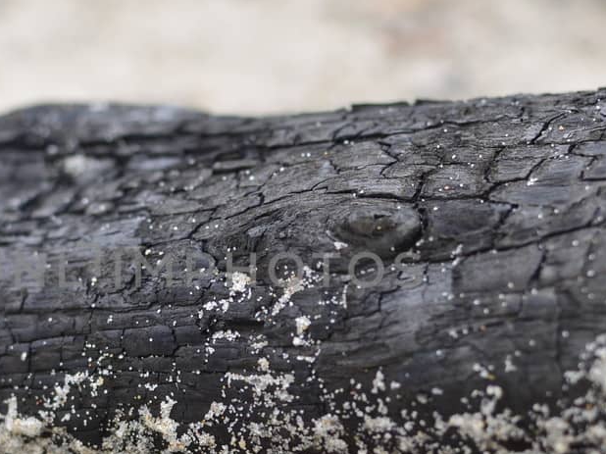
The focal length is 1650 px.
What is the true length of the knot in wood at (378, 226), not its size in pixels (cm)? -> Looks like 1.3 centimetres.
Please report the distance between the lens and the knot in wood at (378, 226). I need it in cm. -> The knot in wood at (378, 226) sits about 24.3 centimetres away.
